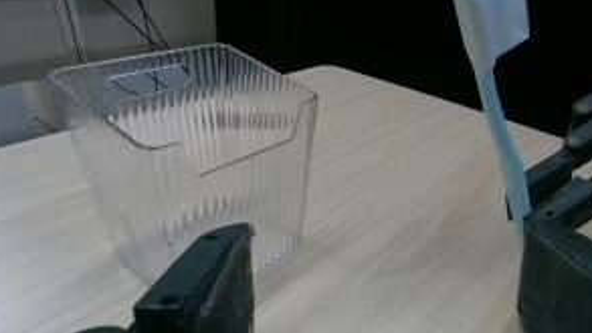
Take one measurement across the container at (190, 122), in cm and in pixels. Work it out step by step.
True size ~ 12.3 cm
Edge pixels: (88, 178), (310, 146)
Apparent size = sqrt((310 - 88)**2 + (178 - 146)**2) = 224 px
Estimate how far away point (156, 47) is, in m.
1.507
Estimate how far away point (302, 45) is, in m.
1.394
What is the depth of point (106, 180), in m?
0.226
